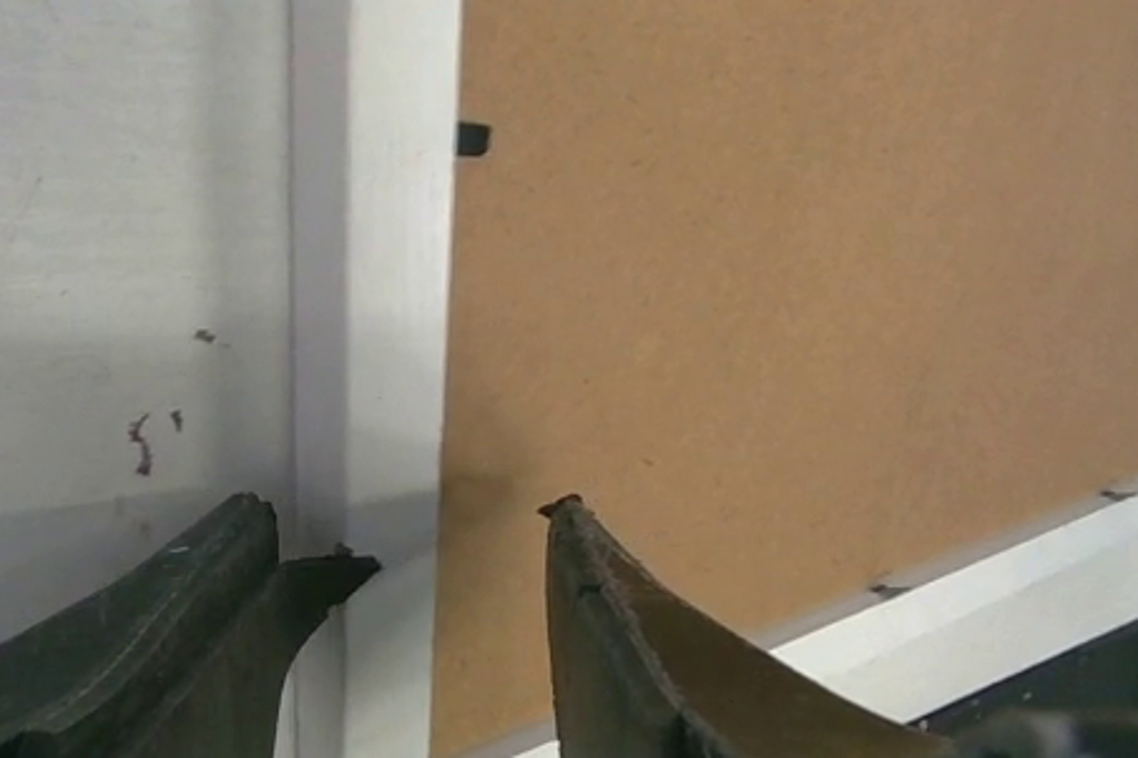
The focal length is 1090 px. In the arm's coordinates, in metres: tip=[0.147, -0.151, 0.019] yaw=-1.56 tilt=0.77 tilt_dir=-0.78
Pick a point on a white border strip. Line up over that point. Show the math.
White border strip: pixel (388, 400)
Going straight down, the gripper lands at: (399, 511)
Error right in the image ≈ -0.002 m
Error up in the image ≈ 0.017 m
Image right, in the arm's axes = (cos(yaw), sin(yaw)) = (cos(-1.56), sin(-1.56)) = (0.011, -1.000)
Image up, in the arm's axes = (-sin(yaw), cos(yaw)) = (1.000, 0.011)
Move = error right × image right + error up × image up = -0.002 × (0.011, -1.000) + 0.017 × (1.000, 0.011) = (0.017, 0.002) m
Target = tip + move = (0.147, -0.151) + (0.017, 0.002) = (0.164, -0.149) m
Distance to move = √(0.017² + 0.002²) = 0.017 m
Already lined up (within 0.02 m)? 0.017 < 0.02, so yes
